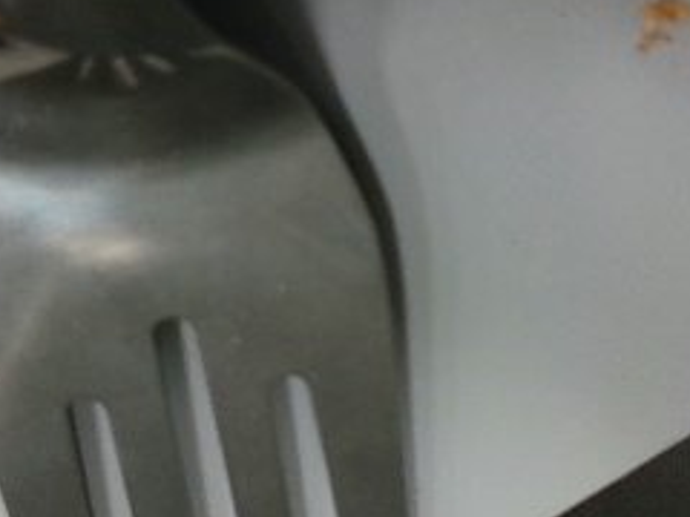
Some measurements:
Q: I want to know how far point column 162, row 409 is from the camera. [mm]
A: 84 mm
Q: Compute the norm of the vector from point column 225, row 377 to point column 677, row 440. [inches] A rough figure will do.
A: 2 in
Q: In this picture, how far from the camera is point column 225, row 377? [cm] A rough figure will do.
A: 8 cm
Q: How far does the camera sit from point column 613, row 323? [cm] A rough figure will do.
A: 9 cm
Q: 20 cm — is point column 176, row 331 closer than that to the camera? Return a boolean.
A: true
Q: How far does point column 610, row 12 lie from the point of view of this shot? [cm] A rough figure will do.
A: 8 cm
